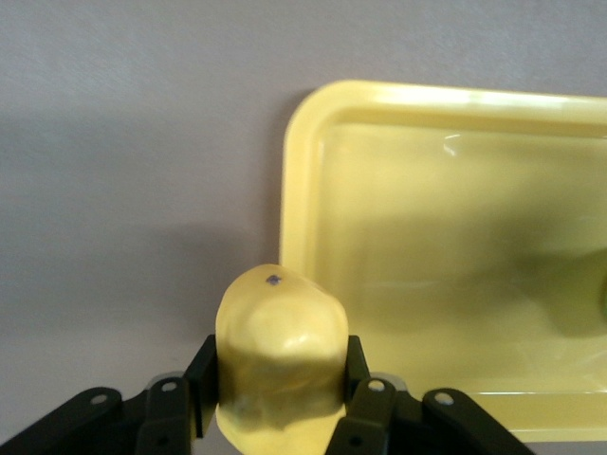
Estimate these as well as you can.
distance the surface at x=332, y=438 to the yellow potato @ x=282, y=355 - 1.9 inches
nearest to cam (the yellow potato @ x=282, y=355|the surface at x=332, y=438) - the surface at x=332, y=438
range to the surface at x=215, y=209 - 9.6 inches
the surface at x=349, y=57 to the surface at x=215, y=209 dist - 5.0 inches
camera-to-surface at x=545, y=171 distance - 9.6 inches
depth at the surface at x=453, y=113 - 8.5 inches
